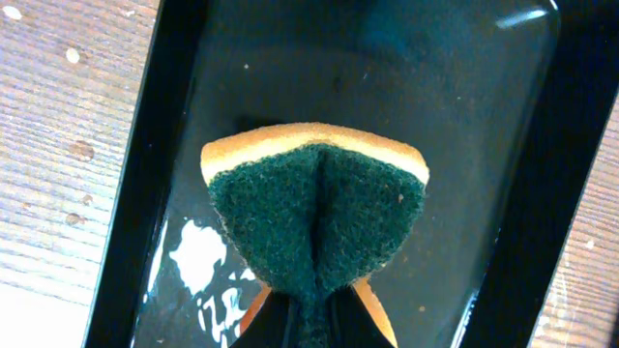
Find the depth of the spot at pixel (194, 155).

0.146m

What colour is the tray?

Black or very dark

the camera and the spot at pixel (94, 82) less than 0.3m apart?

Yes

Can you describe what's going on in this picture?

A sponge with a dark green scouring side and a yellowish layer is bunched up over a dark tray. The tray has some bright, shiny patches on it and rests on a light surface with a wood-like grain.

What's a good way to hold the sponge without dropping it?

Pinch it firmly around the middle so that it folds and stays put in the grip.

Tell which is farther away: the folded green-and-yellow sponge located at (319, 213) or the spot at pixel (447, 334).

The spot at pixel (447, 334)

